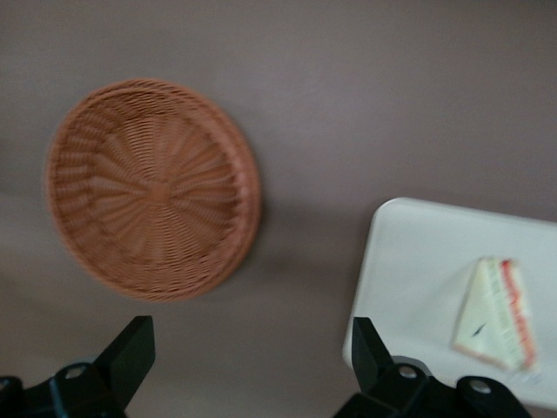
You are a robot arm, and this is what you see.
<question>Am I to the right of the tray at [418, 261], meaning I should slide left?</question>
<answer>No</answer>
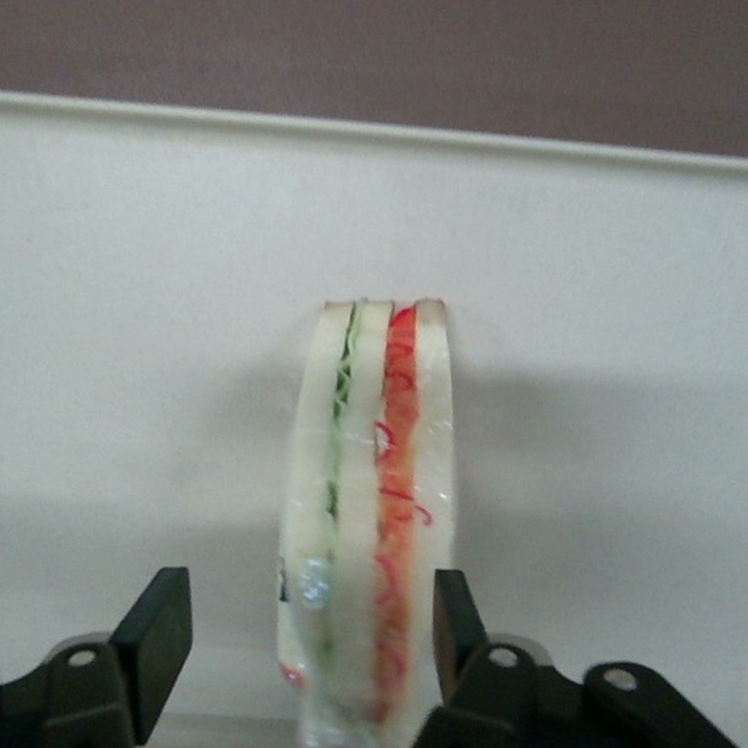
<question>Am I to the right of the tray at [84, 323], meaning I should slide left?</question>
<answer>Yes</answer>
